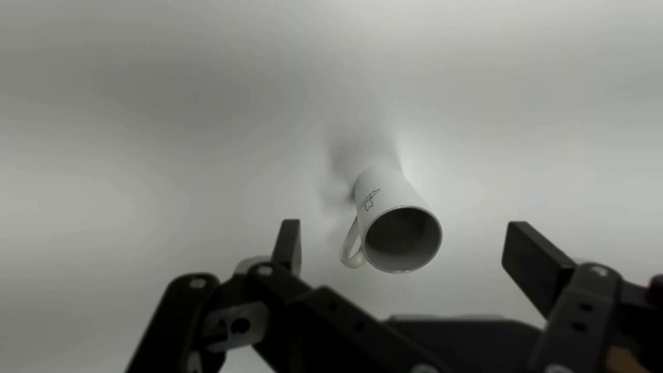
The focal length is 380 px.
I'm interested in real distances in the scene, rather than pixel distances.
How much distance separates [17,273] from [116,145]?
25.4 cm

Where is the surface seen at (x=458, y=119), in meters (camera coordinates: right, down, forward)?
(0.158, -0.087, 0.483)

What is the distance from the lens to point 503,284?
2.027 feet

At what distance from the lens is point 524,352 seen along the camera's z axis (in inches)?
3.35

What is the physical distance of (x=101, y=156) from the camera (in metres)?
0.462

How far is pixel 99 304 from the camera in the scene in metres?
0.564

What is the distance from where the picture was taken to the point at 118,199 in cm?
49.0

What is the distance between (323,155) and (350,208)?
8.8cm

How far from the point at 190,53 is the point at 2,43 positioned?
190mm

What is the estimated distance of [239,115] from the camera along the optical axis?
45.4 centimetres

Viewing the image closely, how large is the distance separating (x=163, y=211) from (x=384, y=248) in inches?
11.55

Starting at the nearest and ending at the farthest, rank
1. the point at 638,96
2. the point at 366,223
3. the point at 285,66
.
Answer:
the point at 366,223, the point at 285,66, the point at 638,96

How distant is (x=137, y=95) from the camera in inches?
17.08

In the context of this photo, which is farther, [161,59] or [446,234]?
[446,234]

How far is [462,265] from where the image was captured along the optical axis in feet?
1.943

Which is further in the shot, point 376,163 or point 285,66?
point 376,163

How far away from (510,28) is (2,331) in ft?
2.680

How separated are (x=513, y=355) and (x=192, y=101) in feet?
1.424

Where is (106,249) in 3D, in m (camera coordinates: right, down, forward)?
(-0.311, 0.084, 0.522)

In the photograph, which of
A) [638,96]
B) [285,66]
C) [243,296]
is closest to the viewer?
[243,296]

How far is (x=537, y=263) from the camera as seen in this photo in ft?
0.440

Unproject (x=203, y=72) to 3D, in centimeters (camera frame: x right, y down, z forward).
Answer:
(-14.6, -13.0, 42.9)

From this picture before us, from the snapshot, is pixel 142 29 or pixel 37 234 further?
pixel 37 234
